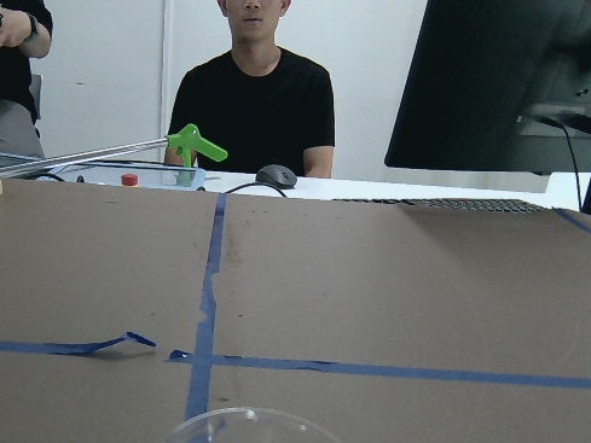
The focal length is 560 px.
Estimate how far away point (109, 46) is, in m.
2.37
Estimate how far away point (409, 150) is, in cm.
71.3
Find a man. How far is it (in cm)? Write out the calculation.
Pixel: (260, 99)
Edge pixels: (181, 81), (332, 90)
Size in the image = sqrt((332 - 181)**2 + (90 - 81)**2) = 151 px
Actual size ~ 44.0 cm
Depth = focal length * actual size / size in the image = 560 * 44.0 / 151 = 163.2 cm
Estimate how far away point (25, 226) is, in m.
0.50
